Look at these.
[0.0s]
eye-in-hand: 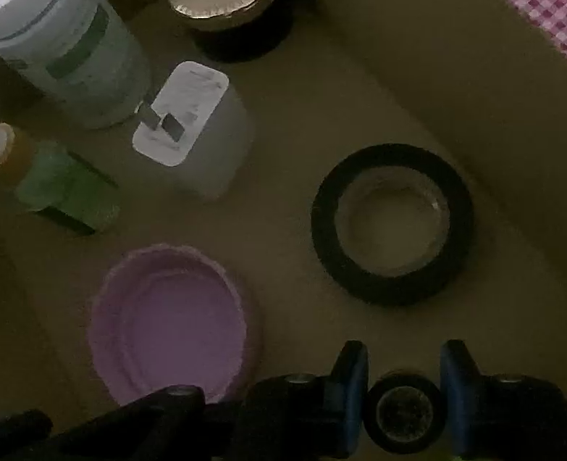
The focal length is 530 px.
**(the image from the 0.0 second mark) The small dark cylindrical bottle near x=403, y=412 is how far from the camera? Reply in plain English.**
It's 11 cm away.

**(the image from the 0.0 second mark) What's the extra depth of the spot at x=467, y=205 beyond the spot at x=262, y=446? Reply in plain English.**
About 14 cm.

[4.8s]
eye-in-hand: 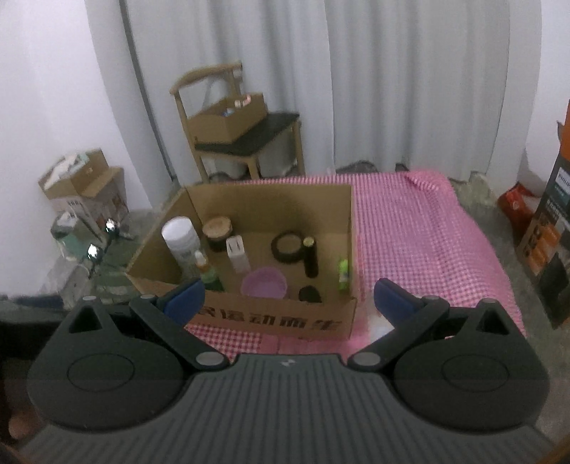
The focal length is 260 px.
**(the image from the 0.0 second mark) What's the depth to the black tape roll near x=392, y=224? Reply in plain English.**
Maybe 23 cm.

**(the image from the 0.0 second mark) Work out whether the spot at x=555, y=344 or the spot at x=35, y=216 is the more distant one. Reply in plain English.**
That would be the spot at x=35, y=216.

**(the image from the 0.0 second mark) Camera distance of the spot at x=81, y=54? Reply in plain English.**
Depth: 23 cm.

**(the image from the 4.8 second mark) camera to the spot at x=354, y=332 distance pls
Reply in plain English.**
The spot at x=354, y=332 sits about 33 cm away.

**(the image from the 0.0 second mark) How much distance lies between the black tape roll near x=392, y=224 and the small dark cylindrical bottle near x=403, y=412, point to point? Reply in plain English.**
The distance is about 13 cm.

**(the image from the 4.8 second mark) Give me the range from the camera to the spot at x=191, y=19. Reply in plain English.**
I'd estimate 106 cm.

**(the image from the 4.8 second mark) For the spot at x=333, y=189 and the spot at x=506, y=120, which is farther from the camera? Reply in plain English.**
The farther one is the spot at x=506, y=120.

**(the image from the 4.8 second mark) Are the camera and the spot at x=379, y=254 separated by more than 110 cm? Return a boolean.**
false

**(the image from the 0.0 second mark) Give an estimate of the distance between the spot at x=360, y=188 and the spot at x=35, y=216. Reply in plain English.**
Estimated: 18 cm.

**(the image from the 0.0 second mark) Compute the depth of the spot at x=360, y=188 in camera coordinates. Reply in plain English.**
Approximately 23 cm.

